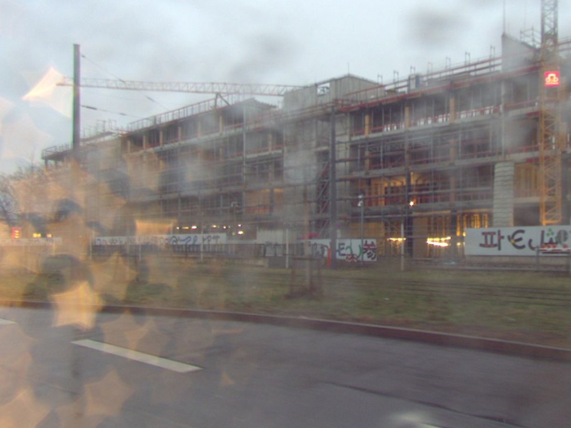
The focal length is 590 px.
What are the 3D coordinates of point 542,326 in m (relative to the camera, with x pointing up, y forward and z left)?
(-1.79, 9.10, -4.21)

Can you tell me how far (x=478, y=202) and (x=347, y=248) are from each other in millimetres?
15130

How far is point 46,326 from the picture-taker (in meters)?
10.9

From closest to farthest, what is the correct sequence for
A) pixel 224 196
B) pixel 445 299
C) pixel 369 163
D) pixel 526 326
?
1. pixel 526 326
2. pixel 445 299
3. pixel 369 163
4. pixel 224 196

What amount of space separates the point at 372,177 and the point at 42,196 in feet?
114

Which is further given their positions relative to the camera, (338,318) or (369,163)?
(369,163)

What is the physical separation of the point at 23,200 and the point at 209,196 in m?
51.0

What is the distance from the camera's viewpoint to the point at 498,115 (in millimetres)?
49414

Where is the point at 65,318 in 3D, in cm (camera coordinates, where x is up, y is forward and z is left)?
(-192, 1180, 406)

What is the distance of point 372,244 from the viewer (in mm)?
54461

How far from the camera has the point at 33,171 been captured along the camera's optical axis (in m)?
30.2

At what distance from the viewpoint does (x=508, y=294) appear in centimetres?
1687

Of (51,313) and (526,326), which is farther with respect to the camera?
(51,313)

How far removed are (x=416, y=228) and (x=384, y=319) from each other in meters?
48.5

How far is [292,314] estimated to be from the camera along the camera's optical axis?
35.4 feet

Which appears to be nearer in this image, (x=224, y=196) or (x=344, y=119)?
(x=344, y=119)

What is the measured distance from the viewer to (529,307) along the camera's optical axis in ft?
42.7

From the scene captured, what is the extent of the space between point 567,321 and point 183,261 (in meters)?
44.3

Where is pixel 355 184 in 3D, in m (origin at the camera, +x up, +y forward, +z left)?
(3.09, 63.87, -7.80)

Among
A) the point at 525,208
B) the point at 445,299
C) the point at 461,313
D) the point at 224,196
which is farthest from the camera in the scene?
the point at 224,196

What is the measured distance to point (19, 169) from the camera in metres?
30.0

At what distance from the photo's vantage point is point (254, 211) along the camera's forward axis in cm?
7874

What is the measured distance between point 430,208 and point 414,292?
38034 millimetres
